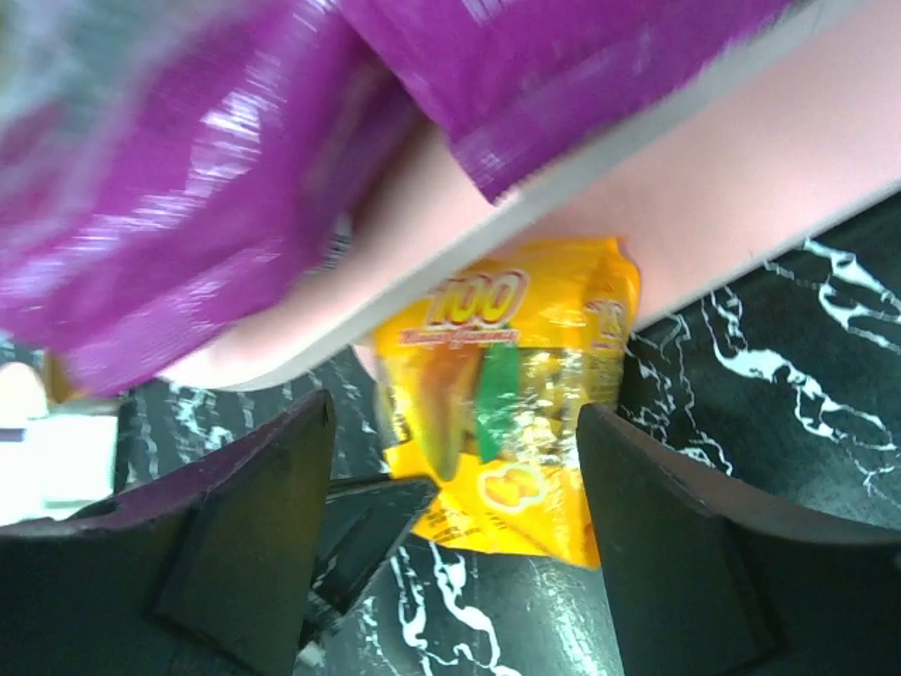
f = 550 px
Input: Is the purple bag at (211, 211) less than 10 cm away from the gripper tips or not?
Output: Yep.
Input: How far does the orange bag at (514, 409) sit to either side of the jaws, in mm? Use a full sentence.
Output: The lateral move that lines the hand up with the orange bag at (514, 409) is 27 mm right.
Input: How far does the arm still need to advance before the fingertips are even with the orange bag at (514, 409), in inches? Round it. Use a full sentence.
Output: The orange bag at (514, 409) lies ahead of the gripper tips, along the gripper axis, by 2 in.
